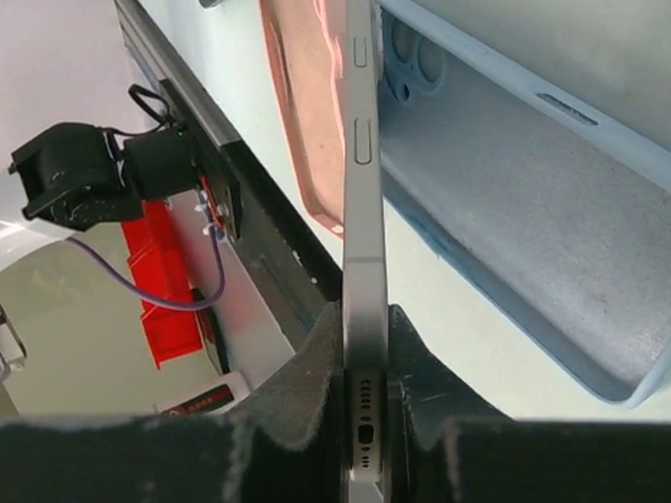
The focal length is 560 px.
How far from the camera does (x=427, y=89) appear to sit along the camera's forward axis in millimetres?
201

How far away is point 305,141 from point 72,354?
3.353 ft

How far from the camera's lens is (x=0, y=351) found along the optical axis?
3.071 feet

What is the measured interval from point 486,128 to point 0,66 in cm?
73.1

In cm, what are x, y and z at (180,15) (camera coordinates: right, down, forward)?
(-13.0, -19.9, 47.8)

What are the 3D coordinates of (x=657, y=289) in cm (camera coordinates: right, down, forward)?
(8.4, 1.0, 14.0)

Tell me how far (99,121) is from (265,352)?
1.466ft

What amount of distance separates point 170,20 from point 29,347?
0.856 meters

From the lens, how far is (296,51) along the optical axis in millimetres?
283

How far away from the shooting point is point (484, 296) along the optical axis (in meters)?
0.195

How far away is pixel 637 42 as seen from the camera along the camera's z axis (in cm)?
12.5

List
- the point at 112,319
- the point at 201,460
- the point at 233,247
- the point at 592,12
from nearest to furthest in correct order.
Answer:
the point at 201,460 → the point at 592,12 → the point at 233,247 → the point at 112,319

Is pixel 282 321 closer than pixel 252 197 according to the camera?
No

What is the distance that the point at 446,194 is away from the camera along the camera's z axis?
215mm

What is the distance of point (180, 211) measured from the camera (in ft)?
2.640

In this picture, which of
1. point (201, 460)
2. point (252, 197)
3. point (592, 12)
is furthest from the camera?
point (252, 197)

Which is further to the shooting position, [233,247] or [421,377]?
[233,247]

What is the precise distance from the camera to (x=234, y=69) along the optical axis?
396mm

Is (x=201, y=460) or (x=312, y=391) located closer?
(x=201, y=460)

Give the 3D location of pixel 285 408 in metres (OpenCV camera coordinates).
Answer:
(-0.007, 0.022, 0.080)

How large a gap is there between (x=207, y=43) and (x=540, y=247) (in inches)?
13.50

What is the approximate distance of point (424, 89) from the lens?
0.665 ft
